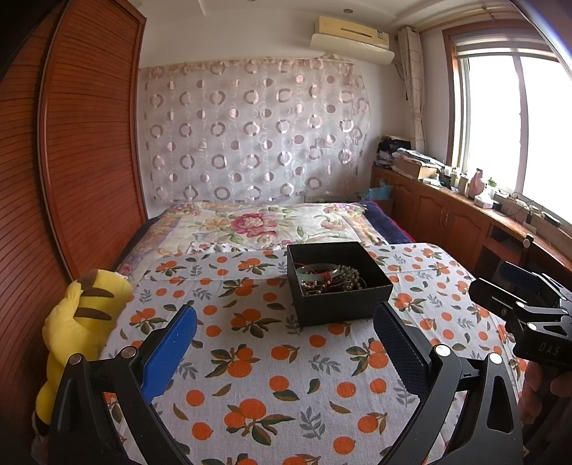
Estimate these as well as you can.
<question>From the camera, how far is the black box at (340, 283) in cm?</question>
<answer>around 33 cm</answer>
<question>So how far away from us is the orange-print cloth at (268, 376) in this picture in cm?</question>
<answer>around 21 cm</answer>
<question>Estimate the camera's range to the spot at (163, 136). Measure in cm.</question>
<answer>around 172 cm</answer>
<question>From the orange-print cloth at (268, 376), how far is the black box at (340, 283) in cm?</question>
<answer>around 18 cm</answer>
